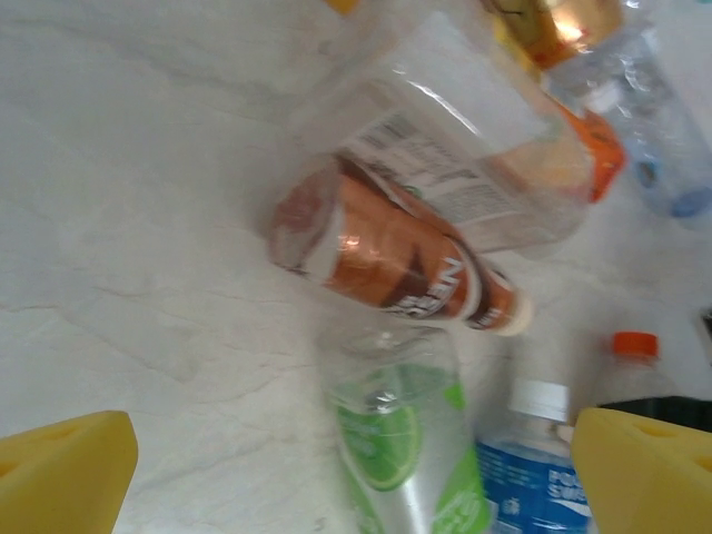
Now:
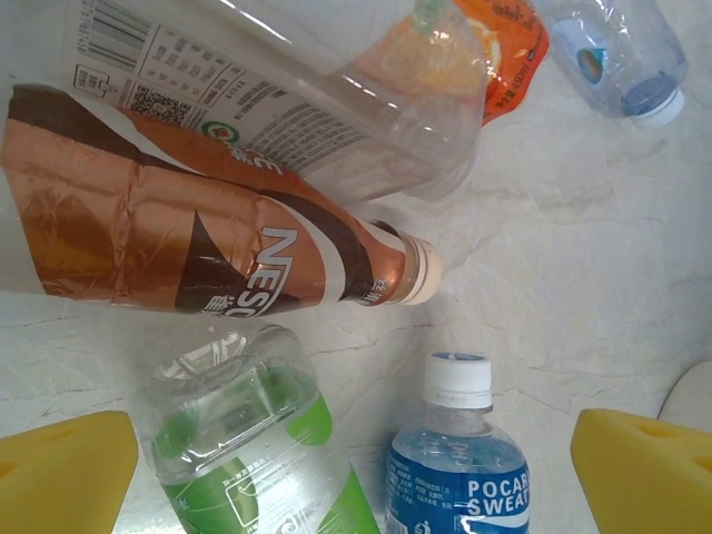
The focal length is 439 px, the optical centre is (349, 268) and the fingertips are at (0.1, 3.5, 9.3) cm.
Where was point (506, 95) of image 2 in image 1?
[593, 192]
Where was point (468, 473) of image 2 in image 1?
[550, 464]
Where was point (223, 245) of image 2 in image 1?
[422, 263]
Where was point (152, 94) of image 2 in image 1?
[381, 165]
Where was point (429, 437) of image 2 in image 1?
[517, 436]
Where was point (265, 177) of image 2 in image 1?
[444, 225]
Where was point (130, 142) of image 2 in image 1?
[386, 194]
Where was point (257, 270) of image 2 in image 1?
[437, 283]
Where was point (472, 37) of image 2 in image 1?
[579, 150]
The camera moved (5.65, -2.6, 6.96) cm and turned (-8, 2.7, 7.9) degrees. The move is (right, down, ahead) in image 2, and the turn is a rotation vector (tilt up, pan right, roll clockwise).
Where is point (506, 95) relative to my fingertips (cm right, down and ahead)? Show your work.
In image 1: (593, 192)
Lens distortion: small
Without the rotation = (593, 192) rotated by (8, -2.7, -7.9) degrees = (559, 97)
Shift in x = 559 - 506 = 53 px
Pixels from centre = 559 - 349 = 210 px
Depth = (focal length * move right - pixels from centre * move ahead) / shift = (439 * 5.65 - 210 * 6.96) / 53 = (2480.35 - 1461.6) / 53 = 1018.75 / 53 = 19.2 cm
Right of the camera = (x - centre x) * depth / focal length = (506 - 349) * 19.2 / 439 = 6.9 cm
Down from the camera = (y - centre y) * depth / focal length = (95 - 268) * 19.2 / 439 = -7.6 cm
From the fingertips = (right, down, depth) - fingertips = (6.9, -7.6, 19.2) - (0.1, 3.5, 9.3) = (6.8, -11.1, 9.9) cm
Between the fingers? no
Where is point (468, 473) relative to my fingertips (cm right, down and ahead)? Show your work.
In image 1: (550, 464)
Lens distortion: small
Without the rotation = (550, 464) rotated by (8, -2.7, -7.9) degrees = (536, 366)
Shift in y = 366 - 473 = -107 px
Pixels from centre = 366 - 268 = 98 px
Depth = (focal length * move down - pixels from centre * move ahead) / shift = (439 * (-2.6) - 98 * 6.96) / (-107) = (-1141.4 - 682.08) / (-107) = -1823.48 / (-107) = 17.0 cm
Right of the camera = (x - centre x) * depth / focal length = (468 - 349) * 17.0 / 439 = 4.6 cm
Down from the camera = (y - centre y) * depth / focal length = (473 - 268) * 17.0 / 439 = 7.9 cm
From the fingertips = (right, down, depth) - fingertips = (4.6, 7.9, 17.0) - (0.1, 3.5, 9.3) = (4.5, 4.4, 7.7) cm
Between the fingers? no
